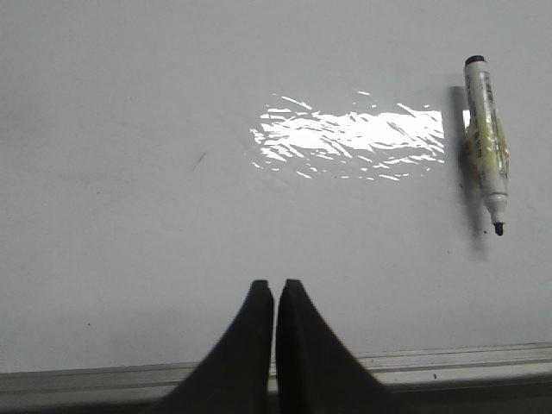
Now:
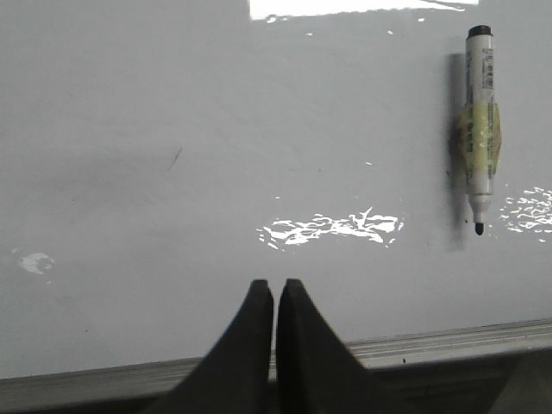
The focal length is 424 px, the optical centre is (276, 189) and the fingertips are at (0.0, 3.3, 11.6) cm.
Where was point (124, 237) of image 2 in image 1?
[142, 230]
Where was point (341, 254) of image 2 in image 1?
[359, 259]
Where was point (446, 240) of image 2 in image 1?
[467, 249]
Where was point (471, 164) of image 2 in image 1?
[482, 167]
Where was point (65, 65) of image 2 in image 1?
[107, 79]
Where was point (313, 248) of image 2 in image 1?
[330, 252]
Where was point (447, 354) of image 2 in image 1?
[482, 371]
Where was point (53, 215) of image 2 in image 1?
[77, 205]
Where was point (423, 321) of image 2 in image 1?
[451, 333]
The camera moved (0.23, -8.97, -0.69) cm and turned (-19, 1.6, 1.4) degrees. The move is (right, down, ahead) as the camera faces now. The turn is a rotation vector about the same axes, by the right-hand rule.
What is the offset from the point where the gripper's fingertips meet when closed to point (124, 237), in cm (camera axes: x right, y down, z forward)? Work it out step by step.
In image 1: (142, 230)
Lens distortion: small
With the camera's turn undone = (142, 230) rotated by (19, -1.6, -1.4) degrees = (125, 91)
Shift in y = 91 − 237 = -146 px
Pixels from centre = 91 − 189 = -98 px
Depth = (focal length × move down − pixels from centre × move ahead) / shift = (424 × (-8.97) − (-98) × (-0.69)) / (-146) = (-3803.28 − 67.62) / (-146) = -3870.9 / (-146) = 26.5 cm
Right of the camera = (x − centre x) × depth / focal length = (124 − 276) × 26.5 / 424 = -9.5 cm
Down from the camera = (y − centre y) × depth / focal length = (237 − 189) × 26.5 / 424 = 3.0 cm
From the fingertips = (right, down, depth) − fingertips = (-9.5, 3.0, 26.5) − (0.0, 3.3, 11.6) = (-9.5, -0.3, 14.9) cm
If I closed now, would that point be between the fingertips? no
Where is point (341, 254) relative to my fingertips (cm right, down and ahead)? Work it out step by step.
In image 1: (359, 259)
Lens distortion: small
With the camera's turn undone = (359, 259) rotated by (19, -1.6, -1.4) degrees = (347, 115)
Shift in y = 115 − 254 = -139 px
Pixels from centre = 115 − 189 = -74 px
Depth = (focal length × move down − pixels from centre × move ahead) / shift = (424 × (-8.97) − (-74) × (-0.69)) / (-139) = (-3803.28 − 51.06) / (-139) = -3854.34 / (-139) = 27.7 cm
Right of the camera = (x − centre x) × depth / focal length = (341 − 276) × 27.7 / 424 = 4.2 cm
Down from the camera = (y − centre y) × depth / focal length = (254 − 189) × 27.7 / 424 = 4.2 cm
From the fingertips = (right, down, depth) − fingertips = (4.2, 4.2, 27.7) − (0.0, 3.3, 11.6) = (4.2, 0.9, 16.1) cm
If I closed now, would that point be between the fingertips? no
